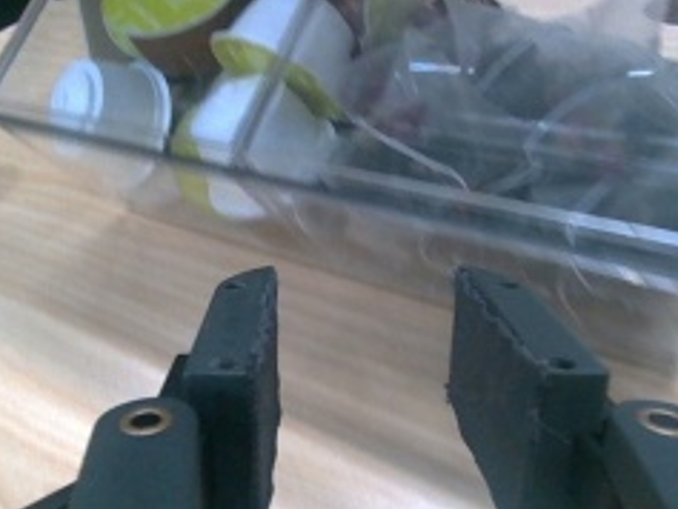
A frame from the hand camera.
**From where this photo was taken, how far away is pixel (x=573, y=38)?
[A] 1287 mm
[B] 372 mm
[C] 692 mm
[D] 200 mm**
D

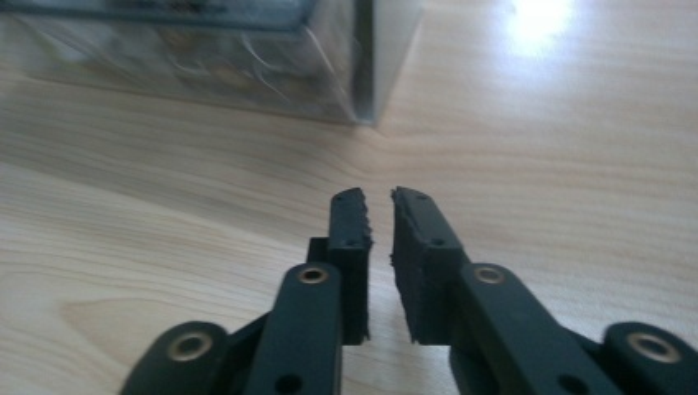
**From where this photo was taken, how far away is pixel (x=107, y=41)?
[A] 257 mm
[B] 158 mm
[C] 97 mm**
B

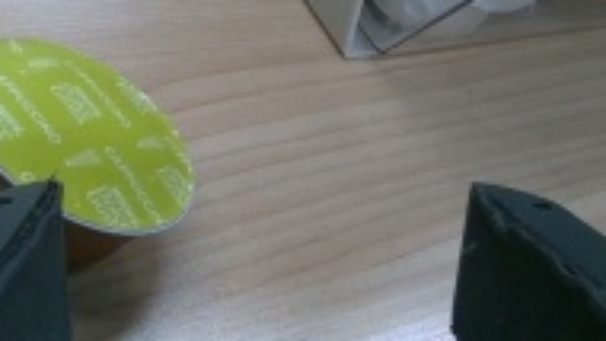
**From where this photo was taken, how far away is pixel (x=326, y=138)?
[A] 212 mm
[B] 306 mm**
A

